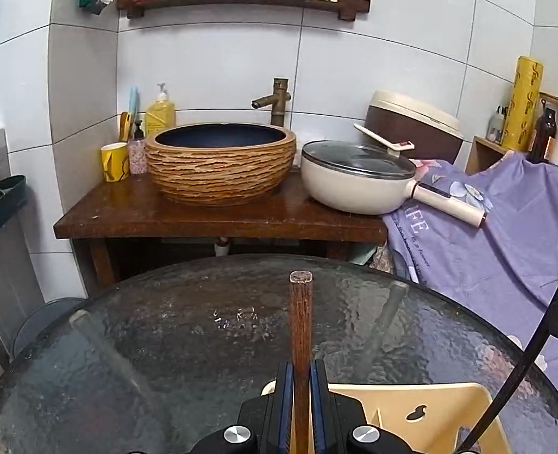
(1) Is point (x=199, y=122) nearer the camera than point (x=189, y=315), or is it the reverse?
Solution: Point (x=189, y=315) is nearer the lens.
(2) From where this photo was taken, how far away is point (x=196, y=215), in mm?
Solution: 722 millimetres from the camera.
(3) How do point (x=370, y=300) and point (x=172, y=341) compare, which is closer to the camera?
Solution: Looks like point (x=172, y=341).
(4) Point (x=354, y=360) or point (x=292, y=149): which one is farther away from the camera?
Solution: Point (x=292, y=149) is the farther one.
(5) Please give distance of point (x=199, y=122) from point (x=292, y=149). [mm]
Solution: Close to 423 millimetres.
